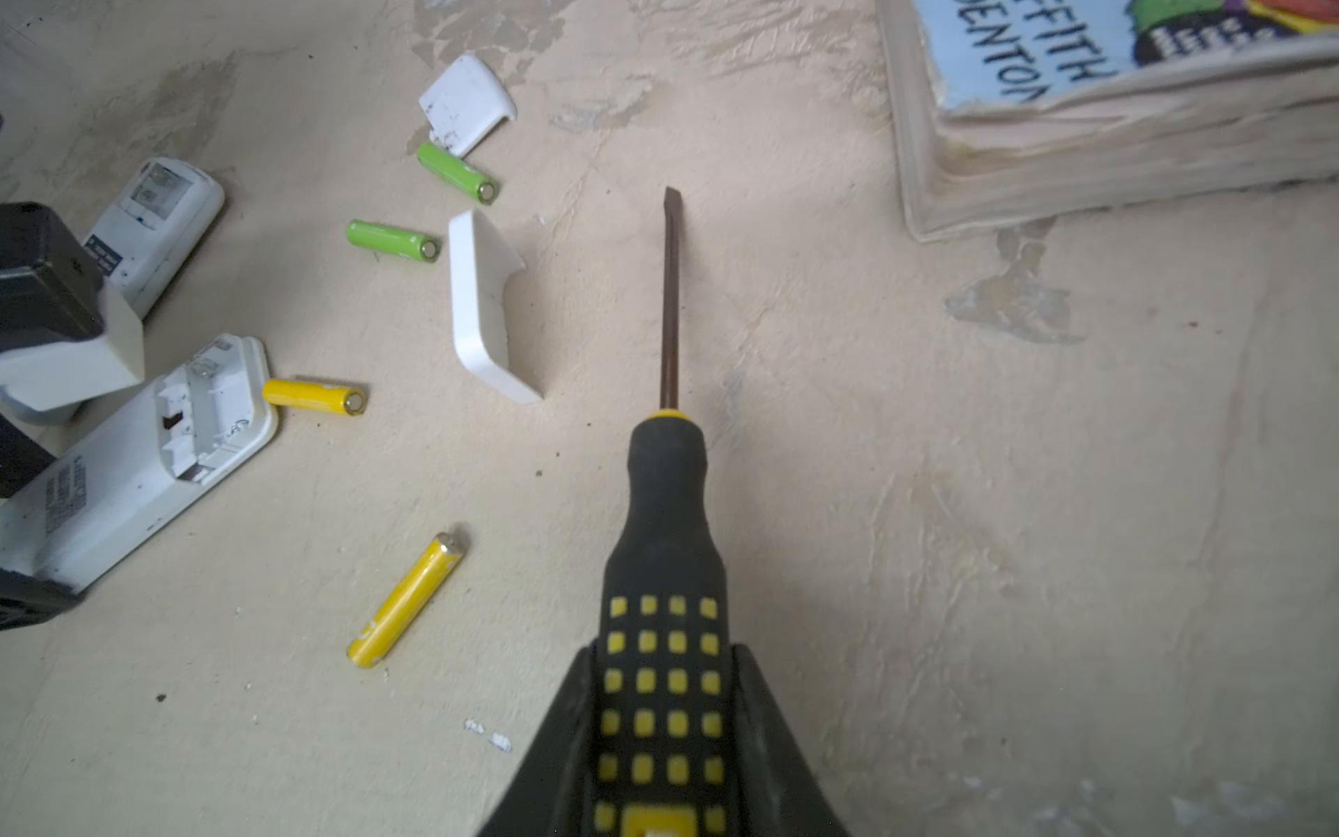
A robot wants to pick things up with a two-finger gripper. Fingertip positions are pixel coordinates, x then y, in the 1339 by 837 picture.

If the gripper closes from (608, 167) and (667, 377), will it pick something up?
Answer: No

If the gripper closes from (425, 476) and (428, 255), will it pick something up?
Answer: No

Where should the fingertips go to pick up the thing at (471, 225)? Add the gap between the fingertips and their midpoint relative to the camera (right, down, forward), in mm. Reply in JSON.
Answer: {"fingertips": [[451, 345], [578, 291]], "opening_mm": 50, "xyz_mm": [-52, -31, 167]}

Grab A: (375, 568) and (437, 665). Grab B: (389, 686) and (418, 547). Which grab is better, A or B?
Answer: A

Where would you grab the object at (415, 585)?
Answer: [[389, 564], [441, 638]]

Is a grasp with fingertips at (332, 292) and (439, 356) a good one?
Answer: No

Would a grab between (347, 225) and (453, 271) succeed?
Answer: Yes

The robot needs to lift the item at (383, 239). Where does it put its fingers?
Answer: [[379, 281], [413, 214]]

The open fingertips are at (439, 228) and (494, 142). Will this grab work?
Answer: Yes

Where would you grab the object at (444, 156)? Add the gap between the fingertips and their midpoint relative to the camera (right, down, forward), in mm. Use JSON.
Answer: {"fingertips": [[437, 209], [483, 149]], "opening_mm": 32, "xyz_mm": [-87, -94, 204]}

